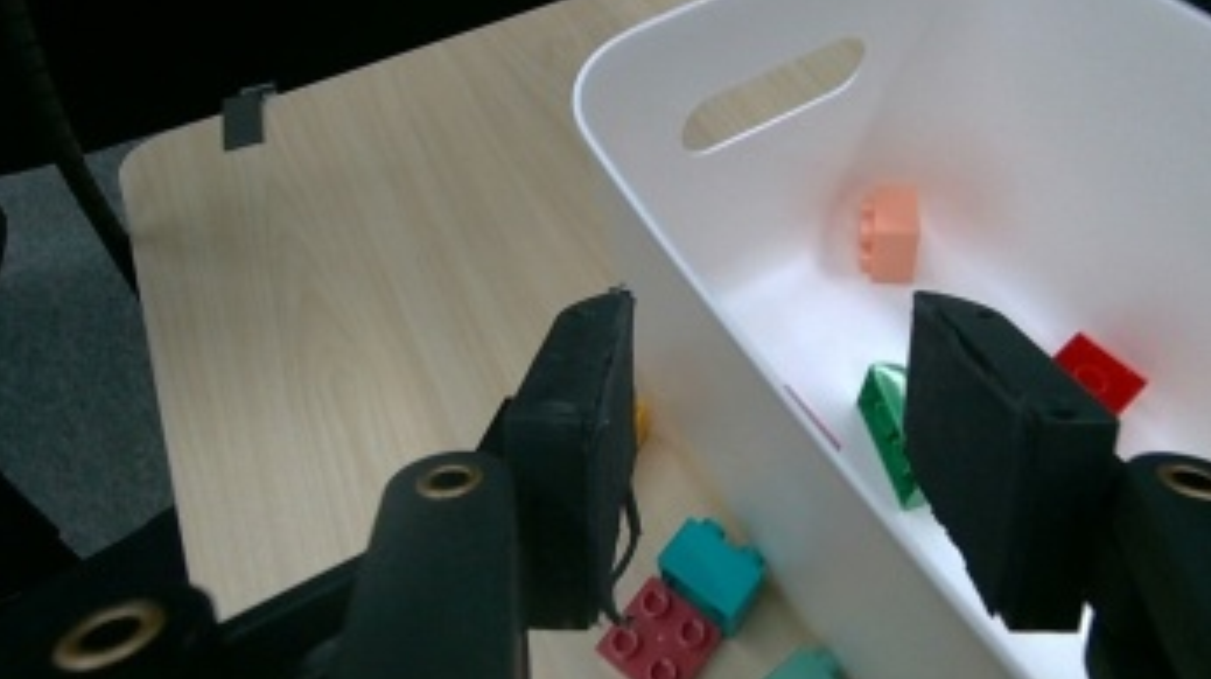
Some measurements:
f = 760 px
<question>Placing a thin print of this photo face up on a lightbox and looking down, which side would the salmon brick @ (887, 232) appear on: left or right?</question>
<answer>right</answer>
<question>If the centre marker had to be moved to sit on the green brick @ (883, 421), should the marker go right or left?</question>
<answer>right</answer>
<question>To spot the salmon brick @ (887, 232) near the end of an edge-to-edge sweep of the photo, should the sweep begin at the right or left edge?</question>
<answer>left</answer>
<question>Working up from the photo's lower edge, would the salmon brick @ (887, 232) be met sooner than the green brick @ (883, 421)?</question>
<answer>no</answer>
